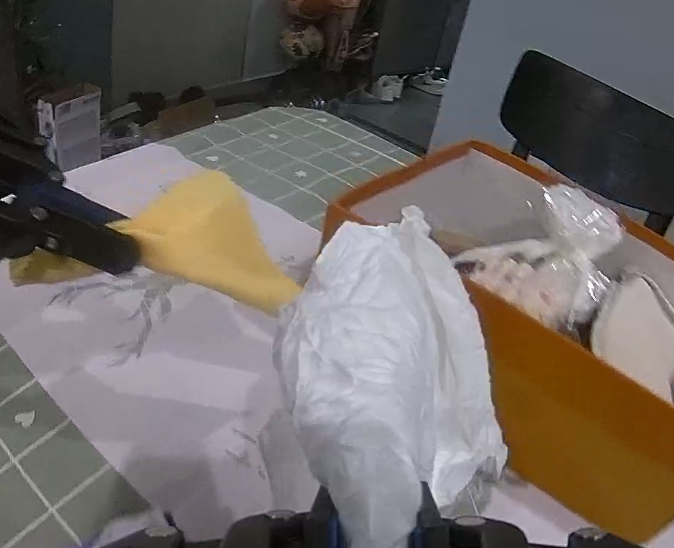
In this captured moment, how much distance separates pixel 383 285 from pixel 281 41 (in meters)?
2.973

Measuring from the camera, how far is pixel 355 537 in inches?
3.85

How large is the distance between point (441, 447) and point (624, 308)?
33.2 centimetres

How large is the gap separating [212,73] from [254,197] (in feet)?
7.637

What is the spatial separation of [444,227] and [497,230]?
0.188ft

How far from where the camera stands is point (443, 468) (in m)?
0.137

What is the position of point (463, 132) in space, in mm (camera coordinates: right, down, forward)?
(491, -574, 2122)

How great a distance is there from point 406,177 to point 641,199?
0.685m

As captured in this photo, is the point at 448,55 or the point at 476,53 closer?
the point at 476,53

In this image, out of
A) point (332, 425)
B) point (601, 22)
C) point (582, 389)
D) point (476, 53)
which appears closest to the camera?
point (332, 425)

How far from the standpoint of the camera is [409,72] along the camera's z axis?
3.356 metres

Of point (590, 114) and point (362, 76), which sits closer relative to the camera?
point (590, 114)

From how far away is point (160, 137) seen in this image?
197.8 centimetres

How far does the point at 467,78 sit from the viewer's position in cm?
201.5

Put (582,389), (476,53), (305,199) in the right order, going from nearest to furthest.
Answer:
(582,389), (305,199), (476,53)

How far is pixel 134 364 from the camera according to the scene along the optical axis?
37.9cm

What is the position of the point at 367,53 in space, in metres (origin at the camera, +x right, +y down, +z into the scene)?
(0.153, -1.265, 2.983)

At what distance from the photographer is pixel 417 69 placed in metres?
3.419

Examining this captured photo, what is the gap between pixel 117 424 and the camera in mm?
336

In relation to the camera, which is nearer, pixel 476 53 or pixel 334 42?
pixel 476 53

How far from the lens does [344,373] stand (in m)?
0.134

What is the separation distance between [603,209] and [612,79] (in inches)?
60.94

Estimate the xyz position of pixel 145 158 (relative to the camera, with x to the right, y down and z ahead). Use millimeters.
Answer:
(-227, -142, 625)
